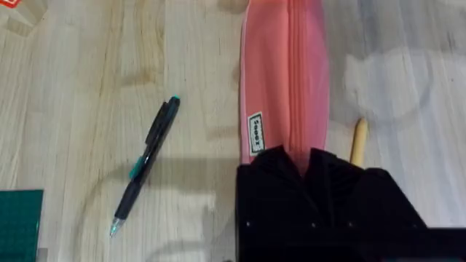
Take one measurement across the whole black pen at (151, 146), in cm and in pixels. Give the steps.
Physical span ≈ 14.7 cm
Edges: (110, 235), (175, 95)
Span in the image = sqrt((175 - 110)^2 + (235 - 95)^2) = 154 px
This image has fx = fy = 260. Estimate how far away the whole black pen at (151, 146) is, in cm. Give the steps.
Depth = focal length * physical span / span in the image = 260 * 14.7 / 154 = 24.8 cm
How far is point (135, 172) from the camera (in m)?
0.256
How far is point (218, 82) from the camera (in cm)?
28.8
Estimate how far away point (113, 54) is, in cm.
28.7
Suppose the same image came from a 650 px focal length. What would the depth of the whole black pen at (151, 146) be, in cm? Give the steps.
Depth = focal length * physical span / span in the image = 650 * 14.7 / 154 = 62.0 cm
